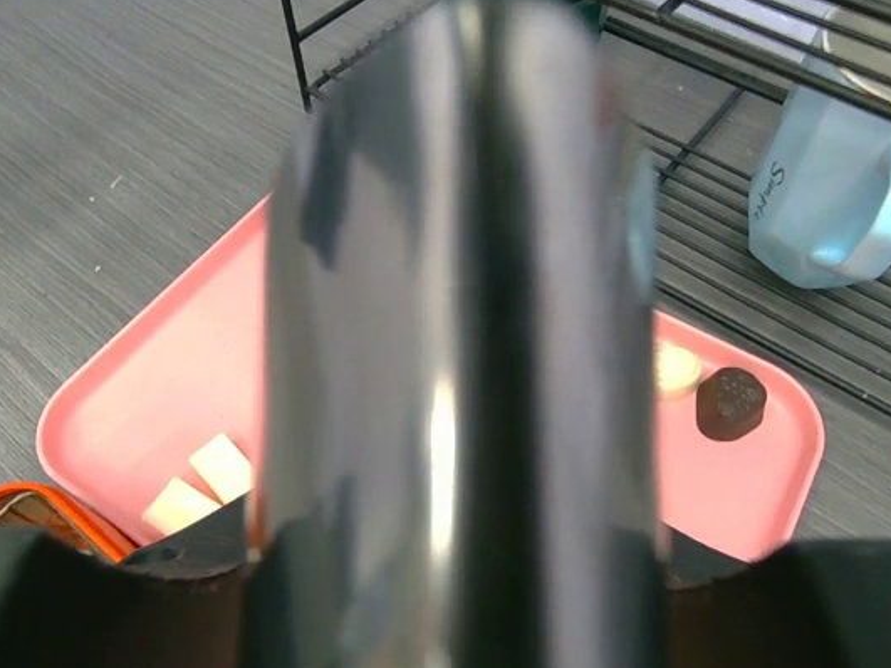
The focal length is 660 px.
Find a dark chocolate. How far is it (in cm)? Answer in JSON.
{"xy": [732, 400], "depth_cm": 29.0}
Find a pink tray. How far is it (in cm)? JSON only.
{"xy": [173, 383], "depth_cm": 31.3}
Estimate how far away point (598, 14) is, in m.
0.325
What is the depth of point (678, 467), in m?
0.290
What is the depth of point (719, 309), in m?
0.332
